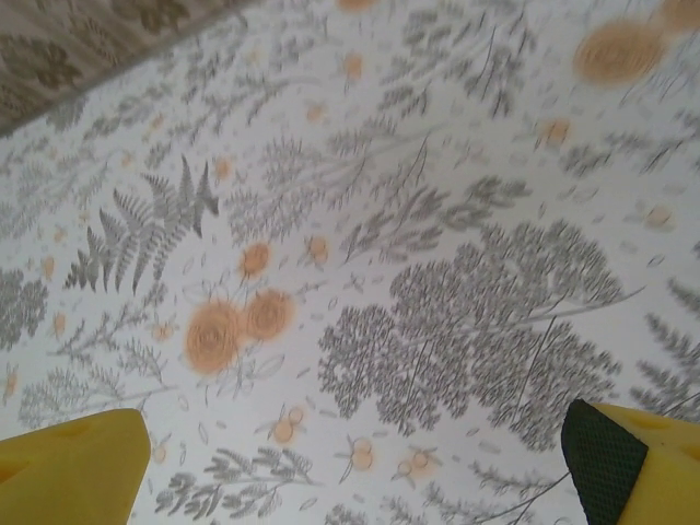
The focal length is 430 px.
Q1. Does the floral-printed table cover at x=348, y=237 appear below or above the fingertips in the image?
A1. The floral-printed table cover at x=348, y=237 appears above the fingertips in the image.

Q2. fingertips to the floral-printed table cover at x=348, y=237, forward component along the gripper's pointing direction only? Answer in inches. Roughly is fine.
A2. It's 7 inches.

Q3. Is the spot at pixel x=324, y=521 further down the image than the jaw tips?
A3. Yep.

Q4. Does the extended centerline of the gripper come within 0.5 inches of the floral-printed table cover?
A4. nope

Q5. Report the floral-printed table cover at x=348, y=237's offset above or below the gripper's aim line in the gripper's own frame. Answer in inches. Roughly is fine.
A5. Go 1 inch down.

